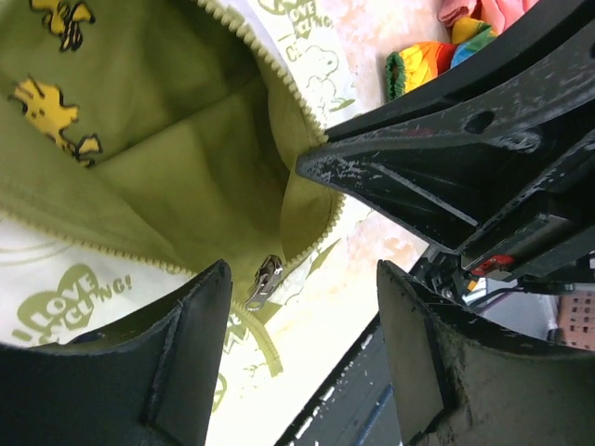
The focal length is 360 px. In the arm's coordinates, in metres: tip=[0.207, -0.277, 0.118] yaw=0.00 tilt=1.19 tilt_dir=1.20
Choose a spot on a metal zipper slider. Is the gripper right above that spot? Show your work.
Metal zipper slider: pixel (267, 278)
Where the gripper would land: (194, 276)
Error right in the picture ≈ 0.008 m
Error up in the picture ≈ -0.002 m
Picture right, in the arm's axes = (cos(yaw), sin(yaw)) = (cos(0.00), sin(0.00)) = (1.000, 0.000)
Picture up, in the arm's axes = (-sin(yaw), cos(yaw)) = (0.000, 1.000)
Move = error right · picture right + error up · picture up = 0.008 · (1.000, 0.000) + (-0.002) · (0.000, 1.000) = (0.008, -0.002) m
Target = tip + move = (0.207, -0.277) + (0.008, -0.002) = (0.215, -0.279) m
Length of the move = √(0.008² + (-0.002)²) = 0.008 m
Lined up (within 0.02 m)? 0.008 < 0.02, so yes
